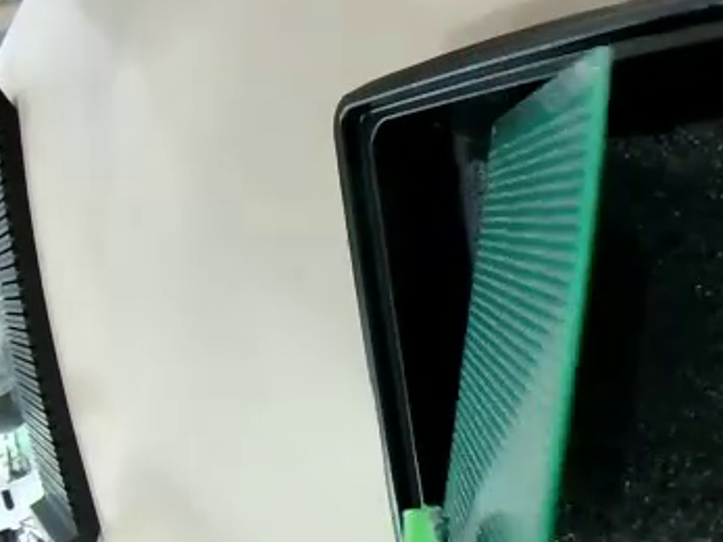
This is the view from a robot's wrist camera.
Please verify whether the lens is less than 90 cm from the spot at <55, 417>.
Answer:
Yes
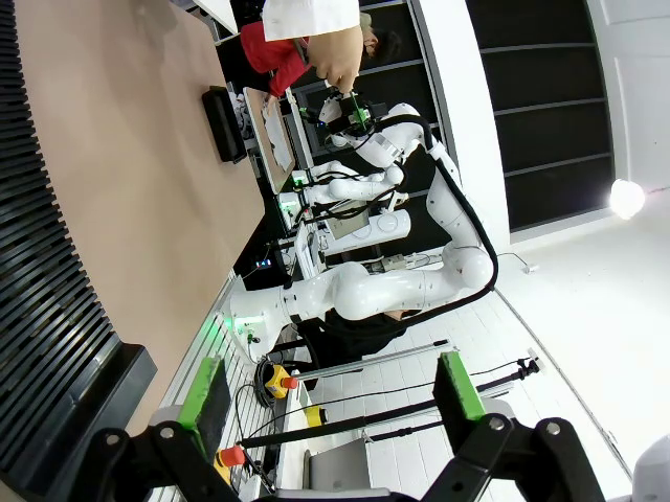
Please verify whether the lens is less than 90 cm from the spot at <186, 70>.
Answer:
Yes
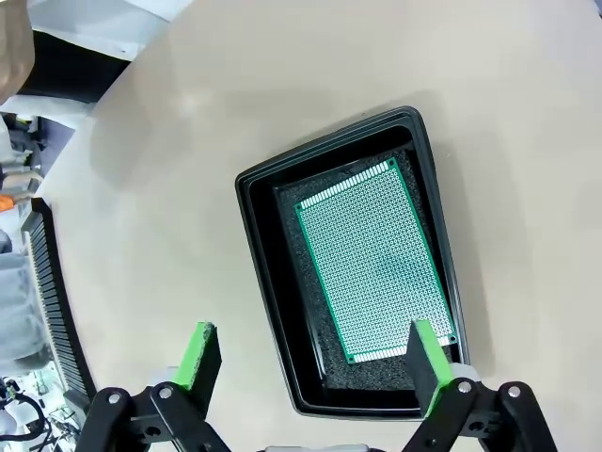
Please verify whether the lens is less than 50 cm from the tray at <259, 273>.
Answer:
Yes
